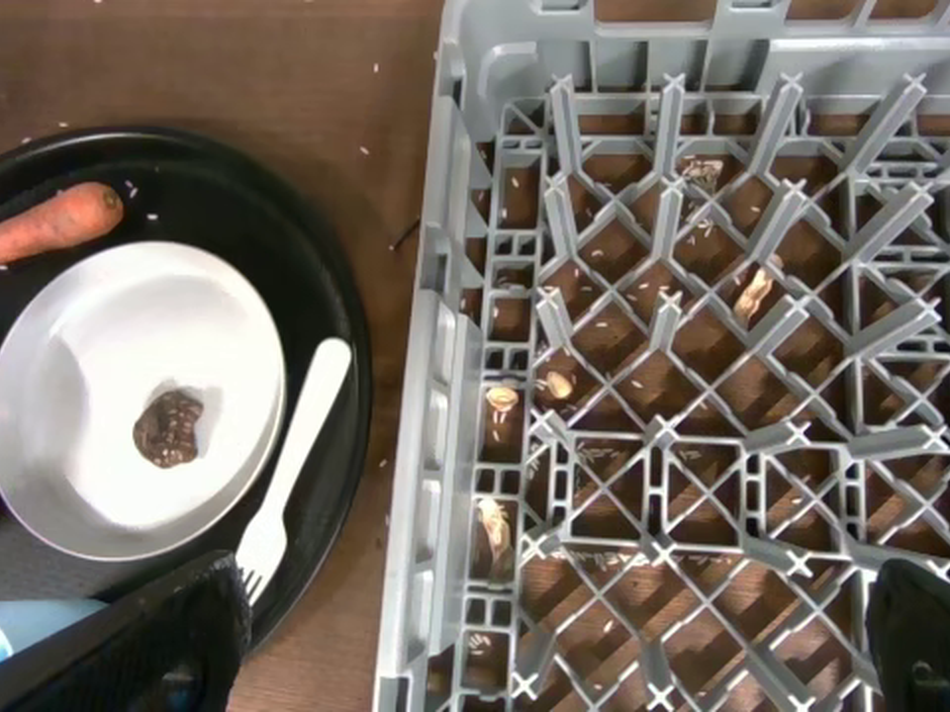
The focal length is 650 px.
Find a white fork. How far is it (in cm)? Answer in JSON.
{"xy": [262, 550], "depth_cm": 35.6}
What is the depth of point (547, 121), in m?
0.385
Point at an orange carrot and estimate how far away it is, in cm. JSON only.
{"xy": [76, 216], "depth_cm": 38.9}
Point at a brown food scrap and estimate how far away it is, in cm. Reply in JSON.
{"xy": [165, 438], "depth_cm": 36.4}
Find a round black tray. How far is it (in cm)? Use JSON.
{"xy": [204, 200], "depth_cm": 41.3}
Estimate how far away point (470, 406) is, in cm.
34.3
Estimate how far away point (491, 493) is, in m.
0.344
